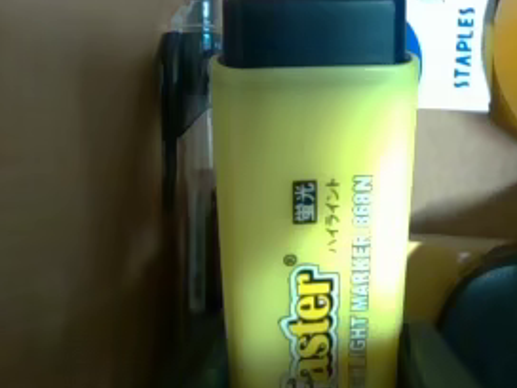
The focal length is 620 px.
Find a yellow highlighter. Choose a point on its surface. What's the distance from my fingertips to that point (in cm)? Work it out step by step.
Where the fingertips would meet: pixel (303, 352), depth ≈ 9.5 cm
Yellow highlighter: pixel (314, 69), depth ≈ 7.1 cm
Forward = object depth - fingertip depth = 7.1 - 9.5 = -2.4 cm
Right of the fingertips ≈ 0.2 cm
Down from the fingertips ≈ -4.1 cm
Total distance = √(forward² + right² + down²) = √((-2.4)² + 0.2² + (-4.1)²) = 4.8 cm
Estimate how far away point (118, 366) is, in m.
0.123
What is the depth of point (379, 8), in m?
0.071
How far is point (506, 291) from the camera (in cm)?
11.7
